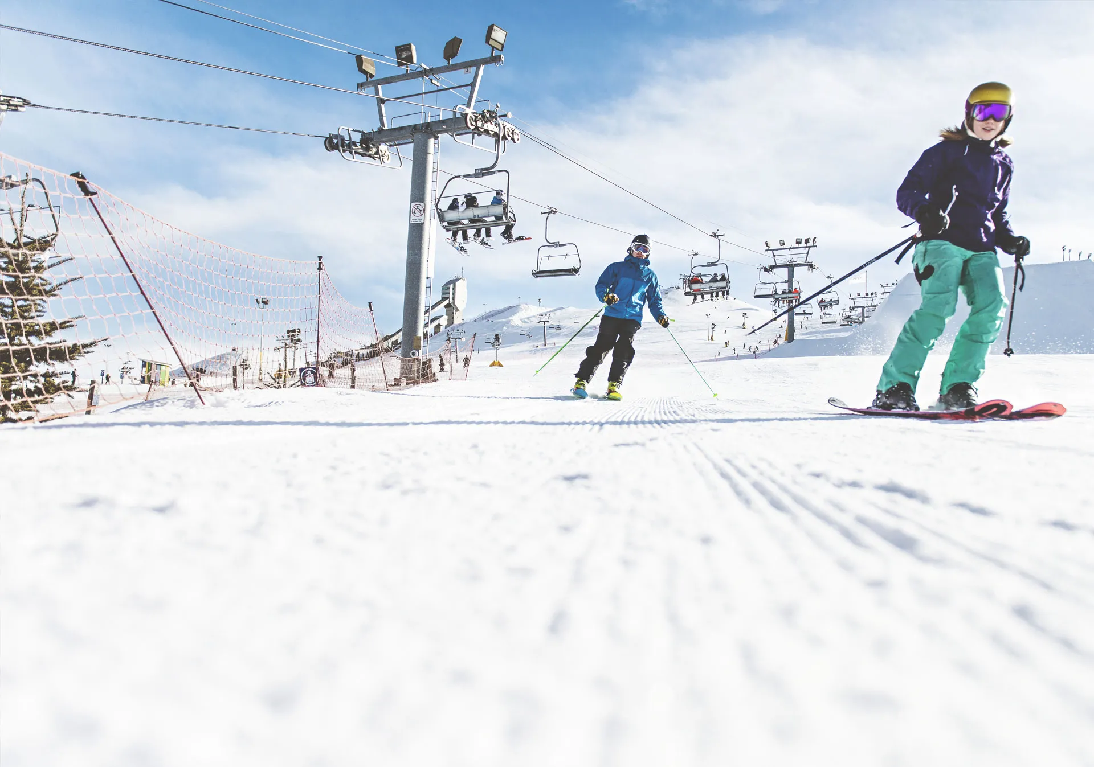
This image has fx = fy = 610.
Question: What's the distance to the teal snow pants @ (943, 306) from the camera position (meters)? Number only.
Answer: 3.013

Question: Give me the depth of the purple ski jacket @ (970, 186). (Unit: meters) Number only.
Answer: 3.020

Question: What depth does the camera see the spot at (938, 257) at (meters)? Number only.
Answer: 3.032

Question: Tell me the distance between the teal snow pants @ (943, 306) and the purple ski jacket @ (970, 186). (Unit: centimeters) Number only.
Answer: 60.7

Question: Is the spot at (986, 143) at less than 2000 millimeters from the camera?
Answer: No

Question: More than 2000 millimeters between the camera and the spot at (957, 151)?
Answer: Yes

